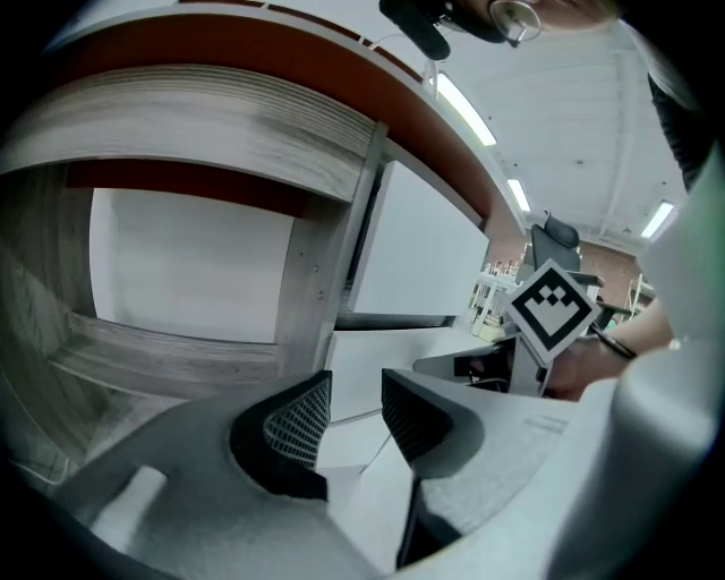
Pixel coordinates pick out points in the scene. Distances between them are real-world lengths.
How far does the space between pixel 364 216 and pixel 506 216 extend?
0.220m

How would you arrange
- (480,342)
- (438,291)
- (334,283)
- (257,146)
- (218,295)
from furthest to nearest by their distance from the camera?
(480,342) → (218,295) → (438,291) → (334,283) → (257,146)

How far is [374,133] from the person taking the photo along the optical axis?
102 mm

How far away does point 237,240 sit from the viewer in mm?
344

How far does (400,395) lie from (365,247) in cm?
10.2

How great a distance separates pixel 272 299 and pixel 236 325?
0.126 metres

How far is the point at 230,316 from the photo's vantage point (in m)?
0.385

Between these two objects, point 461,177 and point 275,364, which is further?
point 275,364

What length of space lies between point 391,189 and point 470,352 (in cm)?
15.8

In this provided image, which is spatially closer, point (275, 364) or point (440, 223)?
point (440, 223)

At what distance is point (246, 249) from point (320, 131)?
0.365m

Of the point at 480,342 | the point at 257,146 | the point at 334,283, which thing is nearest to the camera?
the point at 257,146

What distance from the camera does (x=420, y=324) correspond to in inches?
8.85

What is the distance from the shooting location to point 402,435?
0.273 ft

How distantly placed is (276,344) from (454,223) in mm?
428

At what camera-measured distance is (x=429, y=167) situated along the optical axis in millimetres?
150

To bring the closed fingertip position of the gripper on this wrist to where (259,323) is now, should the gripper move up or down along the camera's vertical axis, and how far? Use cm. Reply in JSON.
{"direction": "down", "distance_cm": 4.1}

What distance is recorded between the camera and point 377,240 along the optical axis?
4.76 inches

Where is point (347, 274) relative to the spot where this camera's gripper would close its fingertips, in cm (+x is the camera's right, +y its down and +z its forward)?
(-1.7, -6.4, 2.4)

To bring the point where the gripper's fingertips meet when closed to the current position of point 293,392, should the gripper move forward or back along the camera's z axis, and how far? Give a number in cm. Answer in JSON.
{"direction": "back", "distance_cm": 3.2}

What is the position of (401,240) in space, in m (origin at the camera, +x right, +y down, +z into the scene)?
(0.035, -0.039, 0.132)

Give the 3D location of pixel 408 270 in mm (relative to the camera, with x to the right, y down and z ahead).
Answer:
(44, -16, 147)

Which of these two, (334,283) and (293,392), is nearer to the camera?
(293,392)

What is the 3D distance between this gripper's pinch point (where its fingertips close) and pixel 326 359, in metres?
0.060

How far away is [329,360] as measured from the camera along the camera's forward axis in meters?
0.151

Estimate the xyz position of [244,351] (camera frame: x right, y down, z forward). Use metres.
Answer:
(-0.271, 0.150, 0.347)

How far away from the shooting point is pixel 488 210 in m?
0.190
